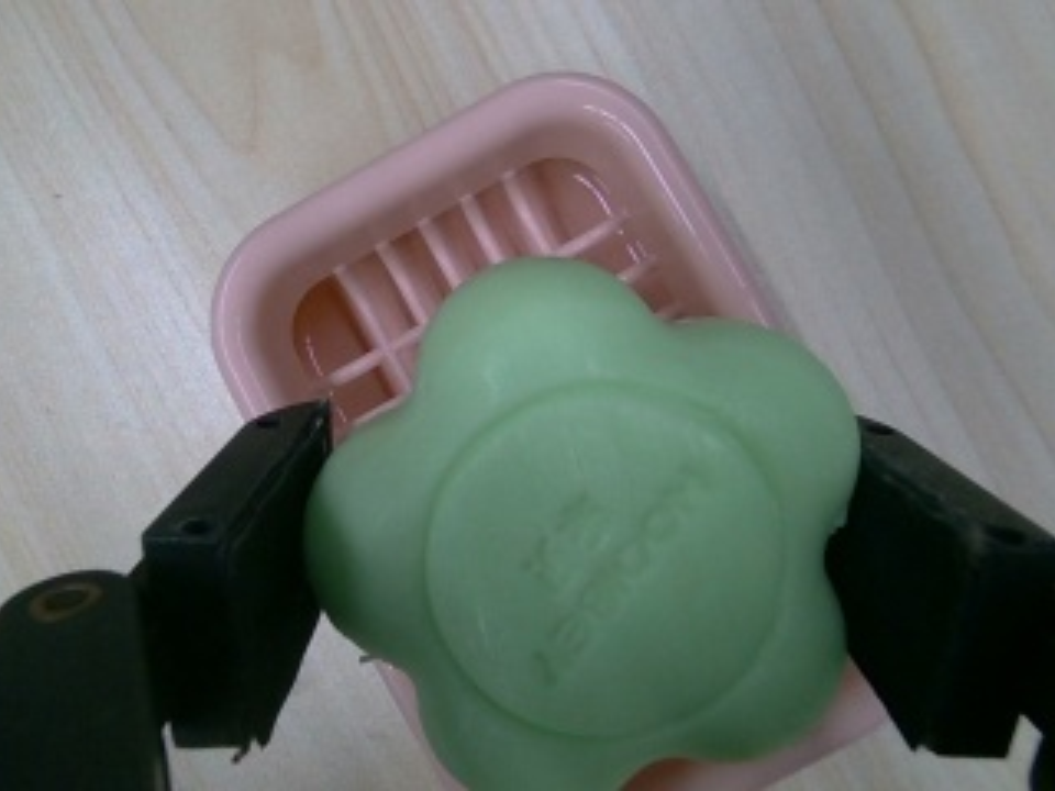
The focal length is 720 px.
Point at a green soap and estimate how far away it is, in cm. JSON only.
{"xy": [575, 515], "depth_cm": 7.0}
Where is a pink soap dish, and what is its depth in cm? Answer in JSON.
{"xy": [545, 173], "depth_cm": 12.7}
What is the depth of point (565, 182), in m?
0.13
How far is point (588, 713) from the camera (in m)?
0.07
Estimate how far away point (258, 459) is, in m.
0.08
